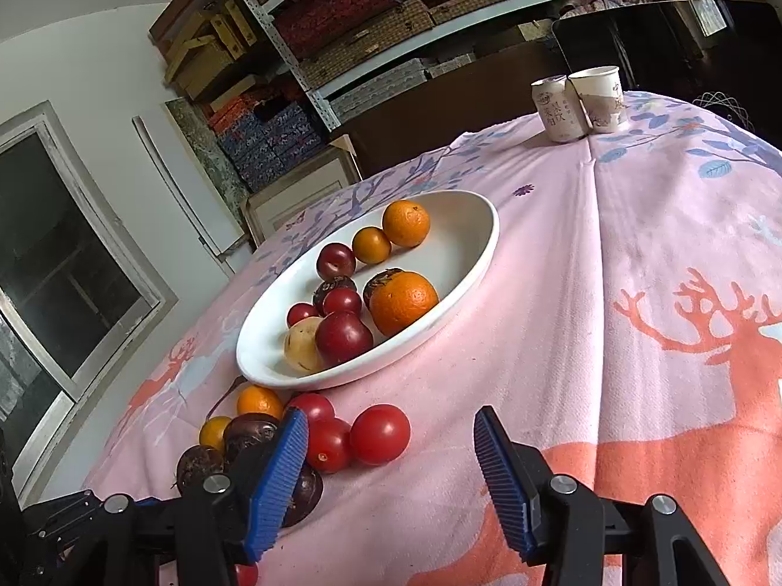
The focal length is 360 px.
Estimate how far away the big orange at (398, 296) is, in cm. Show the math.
True span ~ 4.2 cm
Edge pixels: (372, 315), (425, 278)
Span in the image = sqrt((425 - 372)**2 + (315 - 278)**2) = 65 px
Distance from the camera = focal length * true span / span in the image = 360 * 4.2 / 65 = 23.3 cm
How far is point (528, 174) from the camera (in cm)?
37.8
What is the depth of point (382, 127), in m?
1.226
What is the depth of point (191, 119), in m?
1.385
